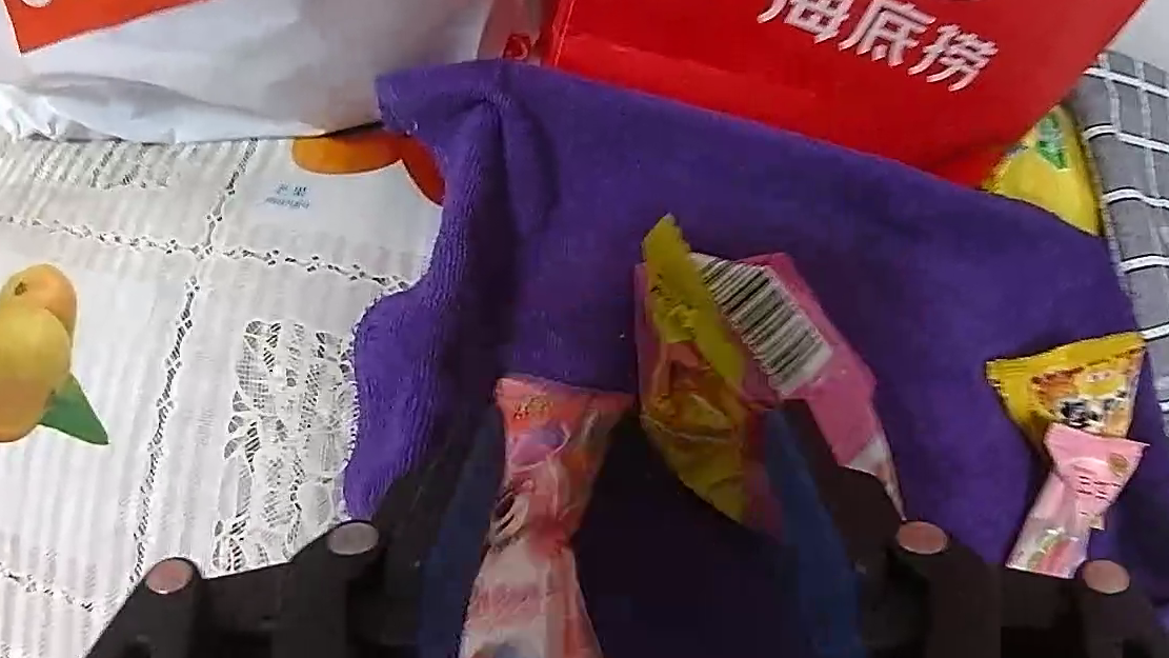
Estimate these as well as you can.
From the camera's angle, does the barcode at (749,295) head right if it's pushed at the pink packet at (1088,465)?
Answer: Yes
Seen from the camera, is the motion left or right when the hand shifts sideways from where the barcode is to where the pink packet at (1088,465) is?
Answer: Right
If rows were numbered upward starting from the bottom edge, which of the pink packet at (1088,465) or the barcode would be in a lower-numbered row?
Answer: The pink packet
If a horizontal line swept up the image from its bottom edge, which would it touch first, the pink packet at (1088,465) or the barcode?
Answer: The pink packet
